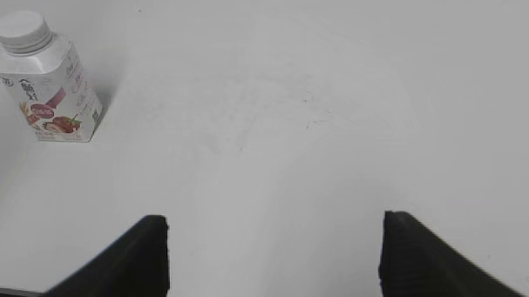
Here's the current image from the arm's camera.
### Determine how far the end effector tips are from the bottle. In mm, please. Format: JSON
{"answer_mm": 338}

